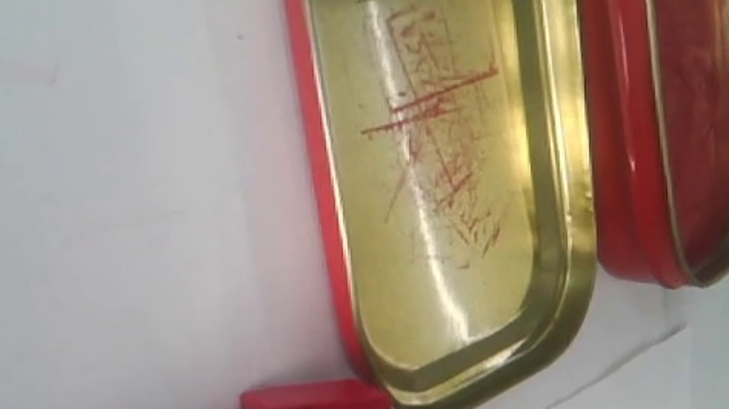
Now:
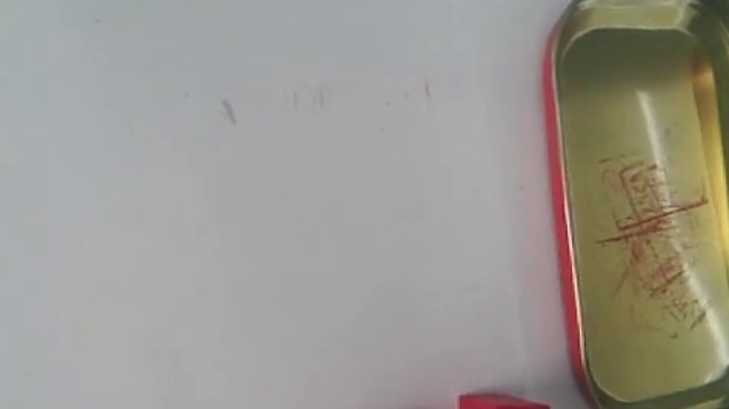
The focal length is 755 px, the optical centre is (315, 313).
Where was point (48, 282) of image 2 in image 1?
out of view
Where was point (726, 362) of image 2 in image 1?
[523, 293]
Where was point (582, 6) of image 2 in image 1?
out of view
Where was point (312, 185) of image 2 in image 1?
out of view
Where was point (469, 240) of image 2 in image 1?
[157, 129]
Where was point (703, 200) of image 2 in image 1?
[492, 69]
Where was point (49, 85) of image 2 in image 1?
out of view
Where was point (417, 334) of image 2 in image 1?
[71, 308]
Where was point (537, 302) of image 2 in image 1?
[280, 232]
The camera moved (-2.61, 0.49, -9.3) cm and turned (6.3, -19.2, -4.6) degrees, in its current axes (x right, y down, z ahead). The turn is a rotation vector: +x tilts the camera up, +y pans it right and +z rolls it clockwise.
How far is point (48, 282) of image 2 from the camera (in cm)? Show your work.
Same point in image 1: out of view, so can't triangulate
Depth by eye: about 17.6 cm
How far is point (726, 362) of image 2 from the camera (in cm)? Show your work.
Same point in image 1: (523, 293)
Lens distortion: small
Corrected for the turn = (523, 293) rotated by (-6.3, 19.2, 4.6) degrees = (835, 412)
Parallax in x = 835 - 726 = 109 px
Pixels from centre = 835 - 315 = 520 px
Depth = (focal length * move right - pixels from centre * move ahead) / parallax = (755 * (-2.61) - 520 * (-9.3)) / 109 = (-1970.55 - (-4836)) / 109 = 2865.45 / 109 = 26.3 cm
